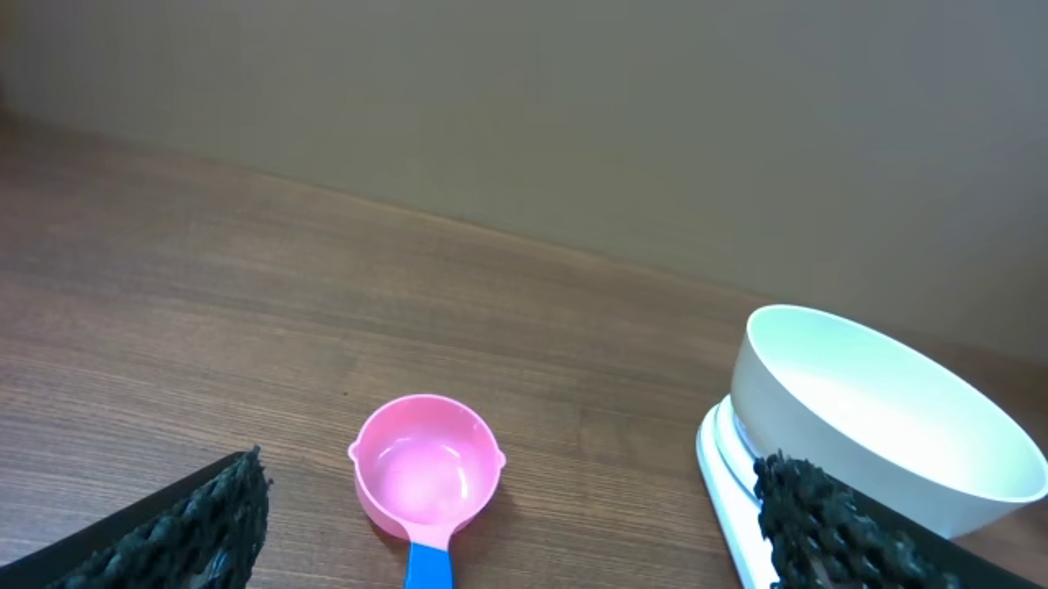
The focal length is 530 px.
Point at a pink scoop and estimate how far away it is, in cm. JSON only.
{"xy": [424, 468], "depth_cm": 29.7}
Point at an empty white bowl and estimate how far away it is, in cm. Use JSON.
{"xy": [893, 427], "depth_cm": 36.2}
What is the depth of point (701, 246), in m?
0.63
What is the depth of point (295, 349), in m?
0.36
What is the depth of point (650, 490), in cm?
33.7
